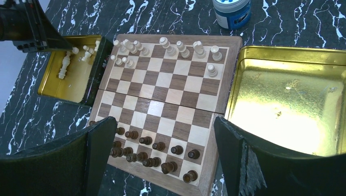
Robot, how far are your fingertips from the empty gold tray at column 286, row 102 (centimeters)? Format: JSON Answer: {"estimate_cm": 22.7}
